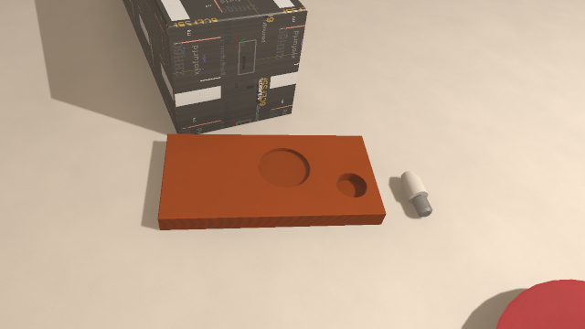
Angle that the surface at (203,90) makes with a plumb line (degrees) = 0
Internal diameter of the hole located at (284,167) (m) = 0.037
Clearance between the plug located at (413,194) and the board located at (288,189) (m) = 0.021
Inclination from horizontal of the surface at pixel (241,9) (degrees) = 0
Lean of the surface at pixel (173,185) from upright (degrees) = 90
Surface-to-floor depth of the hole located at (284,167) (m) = 0.003
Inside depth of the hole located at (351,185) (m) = 0.008
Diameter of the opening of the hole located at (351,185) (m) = 0.022
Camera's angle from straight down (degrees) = 43
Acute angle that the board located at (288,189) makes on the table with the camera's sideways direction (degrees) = 6
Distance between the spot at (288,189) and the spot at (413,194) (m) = 0.088
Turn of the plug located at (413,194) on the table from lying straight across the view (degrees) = 78
